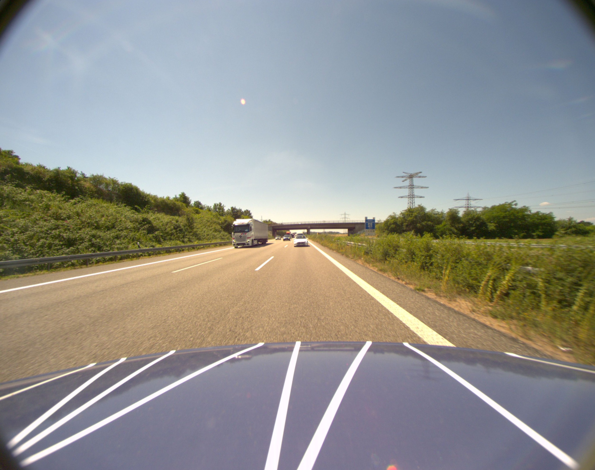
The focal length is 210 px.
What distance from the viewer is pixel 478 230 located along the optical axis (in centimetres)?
7326

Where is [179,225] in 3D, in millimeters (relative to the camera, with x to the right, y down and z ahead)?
(-17272, -1683, 30335)

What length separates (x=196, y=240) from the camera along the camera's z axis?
106 ft

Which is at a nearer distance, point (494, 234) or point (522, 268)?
point (522, 268)

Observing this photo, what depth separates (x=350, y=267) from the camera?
10.2 meters

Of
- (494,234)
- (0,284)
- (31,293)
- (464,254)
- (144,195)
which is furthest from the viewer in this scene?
(494,234)

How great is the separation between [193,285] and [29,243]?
1336 centimetres

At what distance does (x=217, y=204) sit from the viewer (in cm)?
7764

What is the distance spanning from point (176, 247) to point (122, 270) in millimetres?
10855

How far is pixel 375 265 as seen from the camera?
10.5 meters

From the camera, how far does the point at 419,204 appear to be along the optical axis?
3022 inches

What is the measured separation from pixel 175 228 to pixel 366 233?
205 feet

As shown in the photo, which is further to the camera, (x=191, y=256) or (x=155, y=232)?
(x=155, y=232)

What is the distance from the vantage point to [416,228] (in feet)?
252

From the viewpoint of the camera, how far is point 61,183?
68.7ft

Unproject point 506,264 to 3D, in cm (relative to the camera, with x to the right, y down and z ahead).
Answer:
(442, 56, 444)

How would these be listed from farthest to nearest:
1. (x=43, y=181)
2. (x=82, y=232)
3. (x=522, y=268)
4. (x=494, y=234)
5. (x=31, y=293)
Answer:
1. (x=494, y=234)
2. (x=43, y=181)
3. (x=82, y=232)
4. (x=31, y=293)
5. (x=522, y=268)

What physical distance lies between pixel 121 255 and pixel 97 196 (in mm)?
15654

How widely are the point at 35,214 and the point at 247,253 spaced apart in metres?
15.5

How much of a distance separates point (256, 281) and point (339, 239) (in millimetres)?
17645

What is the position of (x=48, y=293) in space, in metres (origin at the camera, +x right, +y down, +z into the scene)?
(-8.30, 1.85, 6.94)

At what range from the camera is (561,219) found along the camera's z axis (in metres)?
78.8

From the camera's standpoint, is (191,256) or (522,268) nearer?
(522,268)
